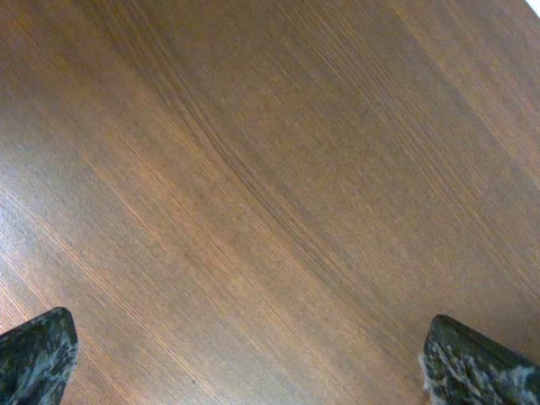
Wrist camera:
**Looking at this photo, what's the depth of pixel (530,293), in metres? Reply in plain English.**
Pixel (530,293) sits 0.45 metres from the camera.

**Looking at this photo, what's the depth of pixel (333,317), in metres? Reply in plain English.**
Pixel (333,317) sits 0.41 metres from the camera.

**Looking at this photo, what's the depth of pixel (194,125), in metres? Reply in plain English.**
Pixel (194,125) sits 0.39 metres from the camera.

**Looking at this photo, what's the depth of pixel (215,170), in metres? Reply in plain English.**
Pixel (215,170) sits 0.40 metres from the camera.

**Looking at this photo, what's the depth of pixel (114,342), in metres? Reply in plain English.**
Pixel (114,342) sits 0.37 metres from the camera.

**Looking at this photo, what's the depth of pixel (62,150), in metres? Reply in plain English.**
Pixel (62,150) sits 0.37 metres from the camera.

